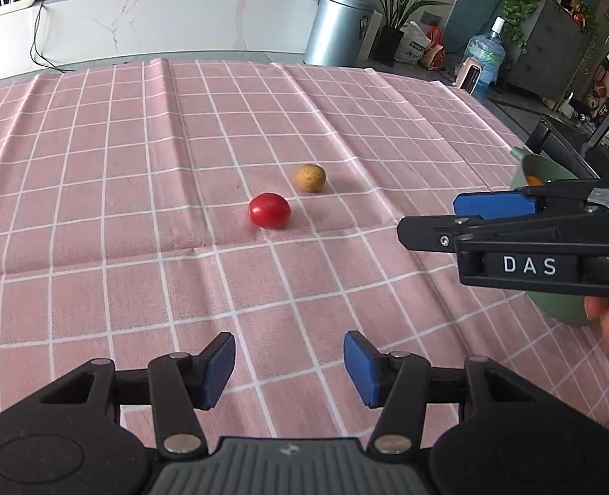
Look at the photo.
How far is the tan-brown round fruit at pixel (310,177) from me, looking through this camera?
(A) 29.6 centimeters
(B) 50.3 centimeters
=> A
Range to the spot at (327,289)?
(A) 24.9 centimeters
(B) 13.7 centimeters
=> A
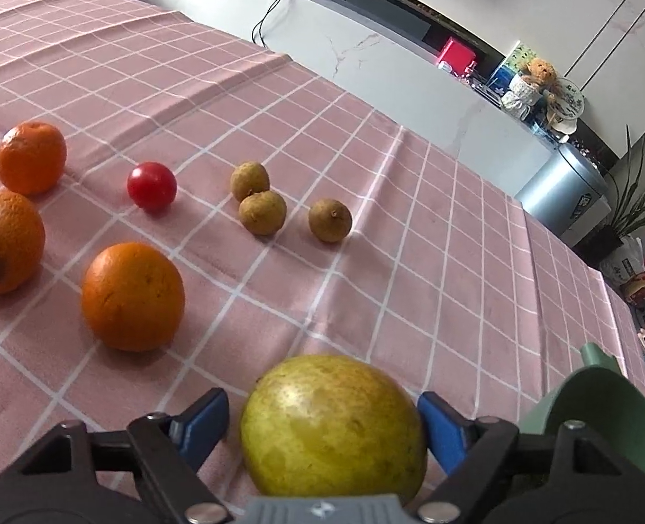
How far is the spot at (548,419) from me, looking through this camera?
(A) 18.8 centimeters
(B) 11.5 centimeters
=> B
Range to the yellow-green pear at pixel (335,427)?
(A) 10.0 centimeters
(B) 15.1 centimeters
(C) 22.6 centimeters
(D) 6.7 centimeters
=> A
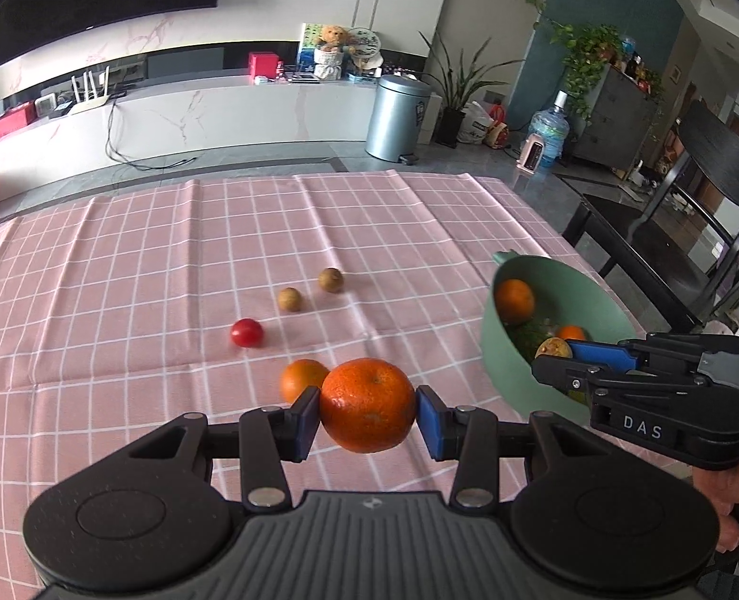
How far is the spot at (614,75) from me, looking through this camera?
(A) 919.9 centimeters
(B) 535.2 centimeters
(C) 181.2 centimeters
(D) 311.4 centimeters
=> C
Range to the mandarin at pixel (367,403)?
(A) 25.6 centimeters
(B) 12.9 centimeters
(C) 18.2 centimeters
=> B
